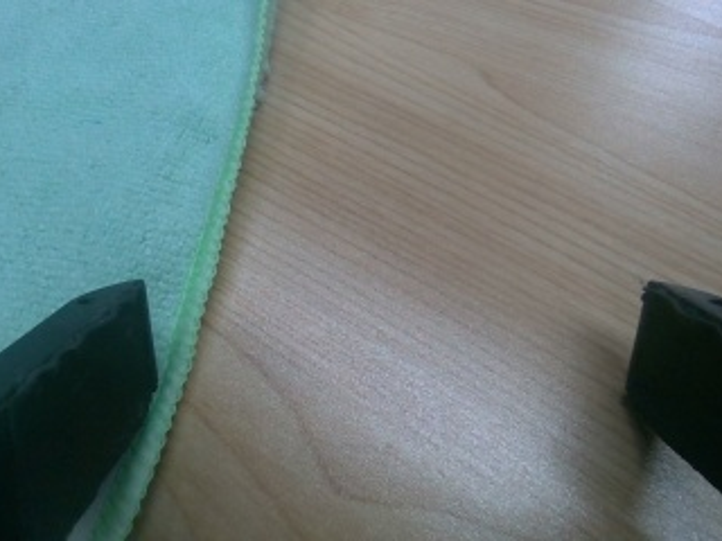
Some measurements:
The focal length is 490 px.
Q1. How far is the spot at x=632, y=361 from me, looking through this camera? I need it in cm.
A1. 8.9 centimetres.

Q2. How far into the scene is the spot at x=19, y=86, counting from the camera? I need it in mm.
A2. 122 millimetres.

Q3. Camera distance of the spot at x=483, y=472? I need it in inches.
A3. 3.6 inches.

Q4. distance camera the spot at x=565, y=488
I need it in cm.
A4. 8.9 centimetres.

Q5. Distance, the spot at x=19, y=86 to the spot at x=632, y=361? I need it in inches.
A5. 6.1 inches.

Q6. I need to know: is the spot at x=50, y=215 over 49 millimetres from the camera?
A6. Yes.

